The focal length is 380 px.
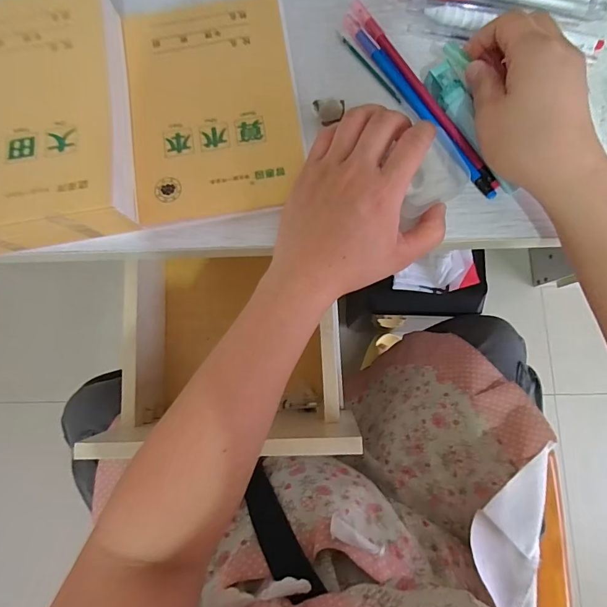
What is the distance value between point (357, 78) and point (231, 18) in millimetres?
114

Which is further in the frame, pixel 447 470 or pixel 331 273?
pixel 447 470

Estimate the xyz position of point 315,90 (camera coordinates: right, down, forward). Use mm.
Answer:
(10, -172, 303)

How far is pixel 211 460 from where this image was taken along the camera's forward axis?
0.235 metres

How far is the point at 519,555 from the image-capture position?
0.385 m

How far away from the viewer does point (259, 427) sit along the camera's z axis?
25.4 centimetres

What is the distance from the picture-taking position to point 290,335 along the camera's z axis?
24.8 centimetres

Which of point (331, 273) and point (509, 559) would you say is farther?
point (509, 559)

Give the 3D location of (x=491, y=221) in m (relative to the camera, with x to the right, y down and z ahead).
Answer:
(0.141, -0.062, 0.285)

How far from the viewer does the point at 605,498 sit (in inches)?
35.88

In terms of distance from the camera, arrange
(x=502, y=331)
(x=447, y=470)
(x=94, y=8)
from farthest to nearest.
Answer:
1. (x=502, y=331)
2. (x=447, y=470)
3. (x=94, y=8)

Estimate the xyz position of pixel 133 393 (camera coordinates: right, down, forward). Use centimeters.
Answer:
(-20.6, 10.8, 46.4)

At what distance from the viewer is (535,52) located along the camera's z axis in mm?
217

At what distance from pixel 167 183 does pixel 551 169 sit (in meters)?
0.252

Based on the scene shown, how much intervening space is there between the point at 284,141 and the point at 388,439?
0.399 meters

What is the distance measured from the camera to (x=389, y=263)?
0.258m

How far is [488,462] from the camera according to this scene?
17.93 inches

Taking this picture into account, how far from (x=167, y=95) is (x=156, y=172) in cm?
6.8

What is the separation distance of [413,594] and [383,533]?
0.112 meters

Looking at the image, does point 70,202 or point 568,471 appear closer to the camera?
point 70,202

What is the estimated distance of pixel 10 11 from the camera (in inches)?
10.74

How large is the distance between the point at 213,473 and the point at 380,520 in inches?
9.07

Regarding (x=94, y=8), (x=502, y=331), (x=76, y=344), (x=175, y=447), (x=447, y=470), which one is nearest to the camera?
(x=175, y=447)
